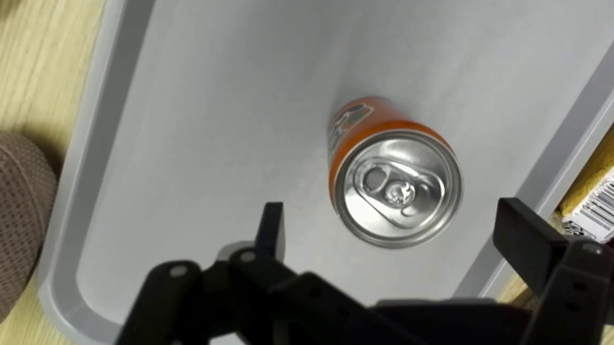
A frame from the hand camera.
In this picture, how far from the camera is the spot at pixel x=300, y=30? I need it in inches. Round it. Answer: 10 inches
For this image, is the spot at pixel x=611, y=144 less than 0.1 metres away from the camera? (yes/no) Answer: no
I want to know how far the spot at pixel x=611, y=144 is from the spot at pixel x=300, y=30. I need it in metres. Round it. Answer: 0.21 metres
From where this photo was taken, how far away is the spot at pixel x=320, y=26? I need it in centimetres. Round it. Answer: 24 centimetres
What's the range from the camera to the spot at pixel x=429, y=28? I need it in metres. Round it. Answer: 0.24 metres
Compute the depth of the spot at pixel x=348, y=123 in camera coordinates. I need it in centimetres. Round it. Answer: 20 centimetres
